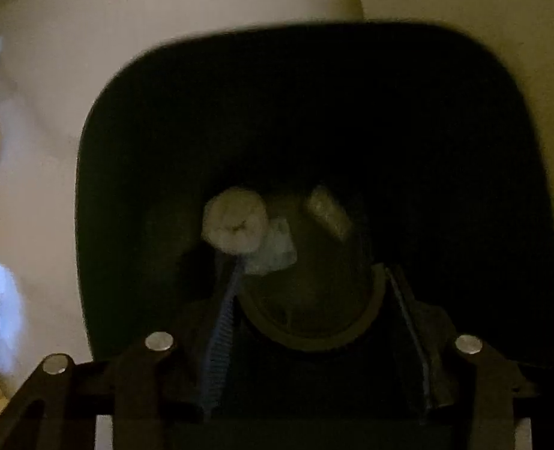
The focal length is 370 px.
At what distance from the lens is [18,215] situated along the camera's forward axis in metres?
0.418

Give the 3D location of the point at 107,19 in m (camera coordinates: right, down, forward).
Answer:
(-0.252, -0.283, 0.429)

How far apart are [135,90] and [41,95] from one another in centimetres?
40.2

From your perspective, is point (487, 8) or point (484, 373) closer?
point (484, 373)

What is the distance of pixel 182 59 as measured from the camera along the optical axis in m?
0.152

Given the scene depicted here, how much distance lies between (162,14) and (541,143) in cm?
47.9

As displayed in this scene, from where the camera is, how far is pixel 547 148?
14.7 centimetres

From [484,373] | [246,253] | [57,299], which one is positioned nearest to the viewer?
[484,373]

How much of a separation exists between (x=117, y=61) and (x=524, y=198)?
1.580 ft

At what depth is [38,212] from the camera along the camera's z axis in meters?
0.420

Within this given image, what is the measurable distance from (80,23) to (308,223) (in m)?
0.437

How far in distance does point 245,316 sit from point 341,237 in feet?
0.963

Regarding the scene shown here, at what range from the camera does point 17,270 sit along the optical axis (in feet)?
1.369

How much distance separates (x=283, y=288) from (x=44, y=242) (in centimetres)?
31.8

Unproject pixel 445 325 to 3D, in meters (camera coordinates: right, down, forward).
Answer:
(0.043, 0.027, 0.086)

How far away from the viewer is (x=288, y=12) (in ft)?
1.430

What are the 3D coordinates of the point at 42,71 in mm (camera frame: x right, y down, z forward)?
(-349, -207, 423)

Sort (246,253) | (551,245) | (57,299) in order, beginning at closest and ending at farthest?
(551,245)
(246,253)
(57,299)

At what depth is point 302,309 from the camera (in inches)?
15.38

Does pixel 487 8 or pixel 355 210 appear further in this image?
pixel 355 210

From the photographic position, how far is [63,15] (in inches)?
16.79

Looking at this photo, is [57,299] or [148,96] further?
[57,299]

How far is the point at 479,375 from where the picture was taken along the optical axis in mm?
65
